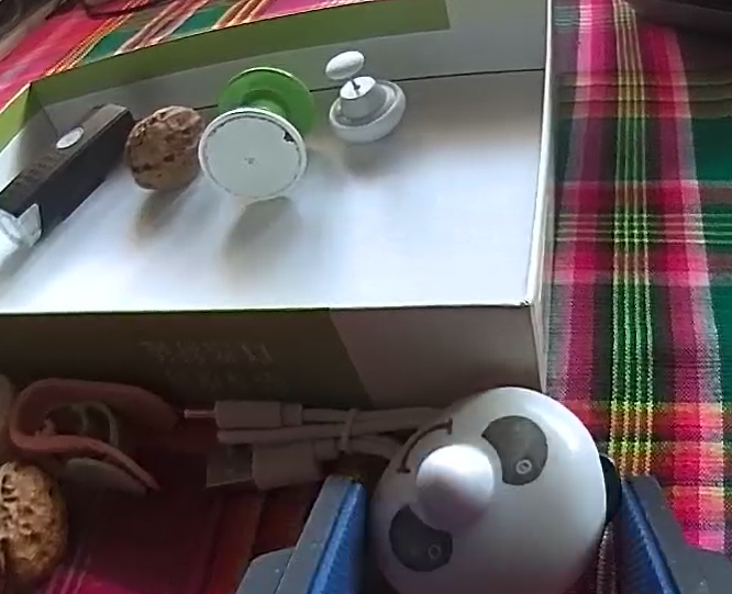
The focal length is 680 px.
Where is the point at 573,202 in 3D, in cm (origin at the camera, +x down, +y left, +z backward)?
(-2.6, -5.7, -17.9)

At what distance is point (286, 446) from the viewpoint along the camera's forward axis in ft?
0.463

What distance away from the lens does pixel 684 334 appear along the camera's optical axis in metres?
0.140

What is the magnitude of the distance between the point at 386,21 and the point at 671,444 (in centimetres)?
17.2

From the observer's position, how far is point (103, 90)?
0.277 meters

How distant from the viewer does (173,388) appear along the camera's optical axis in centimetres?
15.5

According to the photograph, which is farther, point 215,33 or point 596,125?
point 215,33

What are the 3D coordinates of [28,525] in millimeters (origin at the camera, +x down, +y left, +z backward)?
(50, 80, -136)

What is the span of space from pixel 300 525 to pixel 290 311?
0.152ft

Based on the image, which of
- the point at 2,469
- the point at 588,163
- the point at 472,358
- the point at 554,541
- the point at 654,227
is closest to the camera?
the point at 554,541

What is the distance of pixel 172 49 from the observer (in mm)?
255

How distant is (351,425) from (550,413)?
0.145 feet

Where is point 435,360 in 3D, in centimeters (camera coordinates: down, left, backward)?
(1.2, -1.3, -12.6)

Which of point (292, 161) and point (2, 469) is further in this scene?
point (292, 161)

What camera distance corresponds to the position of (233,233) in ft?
0.680

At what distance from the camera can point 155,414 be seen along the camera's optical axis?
155 millimetres

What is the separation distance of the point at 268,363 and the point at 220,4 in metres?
0.314

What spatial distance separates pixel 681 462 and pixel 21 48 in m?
0.549

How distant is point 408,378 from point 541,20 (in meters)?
0.144

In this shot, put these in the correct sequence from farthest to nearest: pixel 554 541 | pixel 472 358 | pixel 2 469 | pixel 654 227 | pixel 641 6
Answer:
pixel 641 6 > pixel 654 227 > pixel 2 469 > pixel 472 358 > pixel 554 541

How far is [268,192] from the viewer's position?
0.691 ft

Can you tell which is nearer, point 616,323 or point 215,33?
point 616,323

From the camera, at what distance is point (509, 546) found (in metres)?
0.103
